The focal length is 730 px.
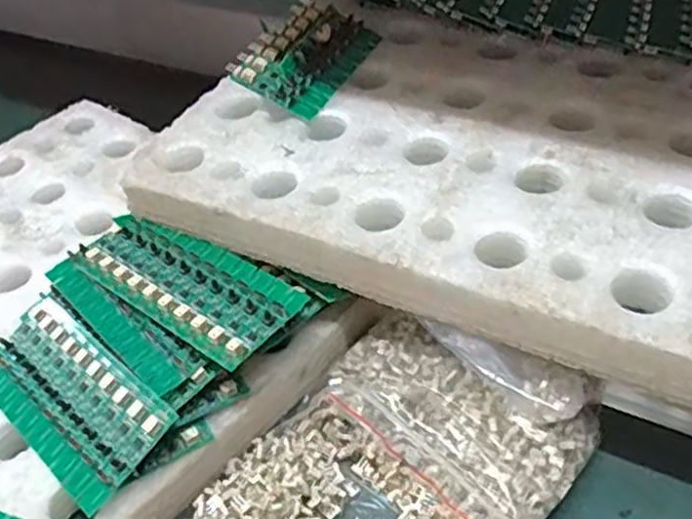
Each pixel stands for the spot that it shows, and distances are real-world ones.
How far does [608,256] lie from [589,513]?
132 mm

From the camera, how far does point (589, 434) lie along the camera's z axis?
39.2cm

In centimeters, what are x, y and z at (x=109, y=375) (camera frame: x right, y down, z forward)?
(-12.9, 6.3, 40.1)

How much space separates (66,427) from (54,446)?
0.038 ft

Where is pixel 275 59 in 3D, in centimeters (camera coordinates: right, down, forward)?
(-4.8, -13.6, 49.5)

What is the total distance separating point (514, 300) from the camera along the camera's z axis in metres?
0.356

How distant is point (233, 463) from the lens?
0.408m

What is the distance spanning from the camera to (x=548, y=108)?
0.462 metres

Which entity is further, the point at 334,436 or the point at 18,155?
the point at 18,155

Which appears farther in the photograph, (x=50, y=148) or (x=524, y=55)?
(x=50, y=148)

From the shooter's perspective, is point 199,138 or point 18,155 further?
point 18,155

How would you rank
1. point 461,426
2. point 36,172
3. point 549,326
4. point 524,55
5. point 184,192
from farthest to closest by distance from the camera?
point 36,172 → point 524,55 → point 184,192 → point 461,426 → point 549,326

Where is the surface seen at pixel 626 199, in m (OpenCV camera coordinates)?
(0.151, -0.032, 0.397)

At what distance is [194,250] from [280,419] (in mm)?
114

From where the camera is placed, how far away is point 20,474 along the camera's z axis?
15.12 inches

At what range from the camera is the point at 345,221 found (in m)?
0.402

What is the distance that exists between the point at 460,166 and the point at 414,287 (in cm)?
8.8

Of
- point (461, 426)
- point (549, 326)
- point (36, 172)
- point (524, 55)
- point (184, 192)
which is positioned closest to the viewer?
point (549, 326)

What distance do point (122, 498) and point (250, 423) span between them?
78 mm

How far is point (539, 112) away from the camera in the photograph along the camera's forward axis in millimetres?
460

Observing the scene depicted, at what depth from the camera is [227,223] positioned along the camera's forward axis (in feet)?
1.401

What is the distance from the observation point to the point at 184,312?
408 mm

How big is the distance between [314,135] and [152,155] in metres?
0.107
